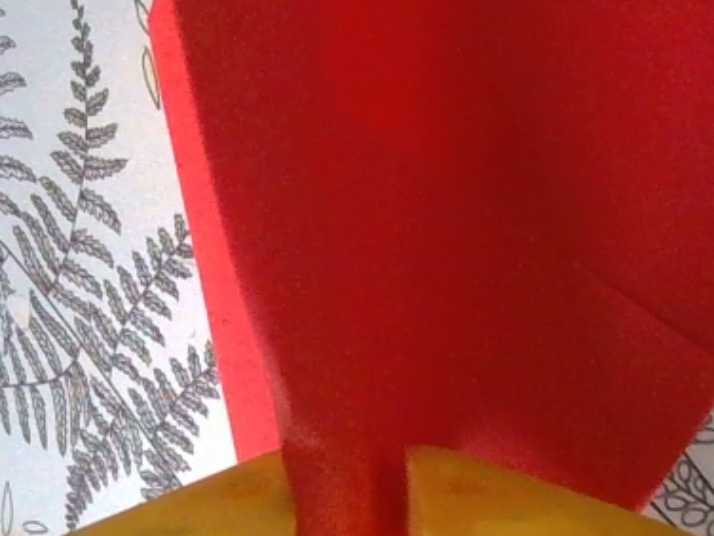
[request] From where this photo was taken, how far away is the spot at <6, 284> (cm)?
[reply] 14.0 cm
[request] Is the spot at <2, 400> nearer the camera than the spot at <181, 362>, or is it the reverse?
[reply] the spot at <181, 362>
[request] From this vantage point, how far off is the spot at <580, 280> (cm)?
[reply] 8.5 cm
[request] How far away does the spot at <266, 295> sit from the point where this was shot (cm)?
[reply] 9.0 cm
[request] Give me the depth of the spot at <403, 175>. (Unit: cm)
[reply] 9.1 cm
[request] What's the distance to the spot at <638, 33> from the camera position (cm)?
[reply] 7.9 cm
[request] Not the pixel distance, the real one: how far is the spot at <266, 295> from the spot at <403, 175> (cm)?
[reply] 2.2 cm
